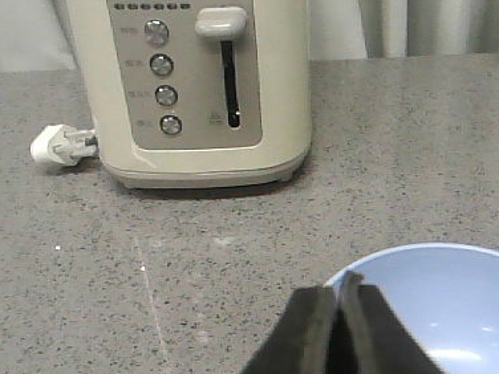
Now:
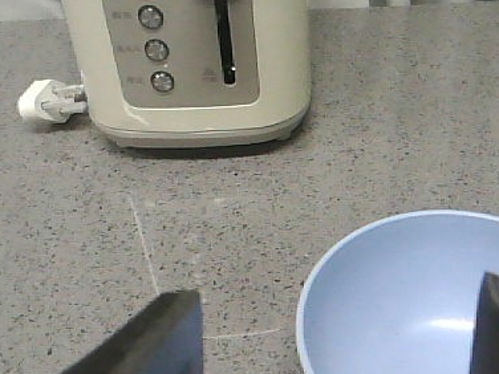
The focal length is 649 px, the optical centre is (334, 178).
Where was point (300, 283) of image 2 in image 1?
hidden
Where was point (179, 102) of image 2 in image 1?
[186, 145]
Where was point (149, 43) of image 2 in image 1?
[159, 88]
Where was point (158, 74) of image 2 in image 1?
[167, 118]
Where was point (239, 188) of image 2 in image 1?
[242, 227]
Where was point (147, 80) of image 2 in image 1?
[156, 123]
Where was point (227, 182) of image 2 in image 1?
[230, 221]
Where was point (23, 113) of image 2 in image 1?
[35, 156]
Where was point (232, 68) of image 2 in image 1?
[237, 112]
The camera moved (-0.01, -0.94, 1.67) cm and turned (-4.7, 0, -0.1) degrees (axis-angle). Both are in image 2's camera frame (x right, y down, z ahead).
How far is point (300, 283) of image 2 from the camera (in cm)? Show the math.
Same point in image 1: hidden, so can't triangulate
Depth by eye: about 35.2 cm
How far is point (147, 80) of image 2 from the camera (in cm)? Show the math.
Same point in image 1: (156, 123)
Lens distortion: small
Corrected for the turn = (156, 123) rotated by (4.7, 0, 0.1) degrees = (154, 69)
Parallax in y = 69 - 80 = -11 px
Pixels from centre = 69 - 178 = -109 px
Depth = (focal length * move down - pixels from centre * move ahead) / parallax = (649 * (-0.94) - (-109) * 1.67) / (-11) = (-610.06 - (-182.03)) / (-11) = -428.03 / (-11) = 38.9 cm
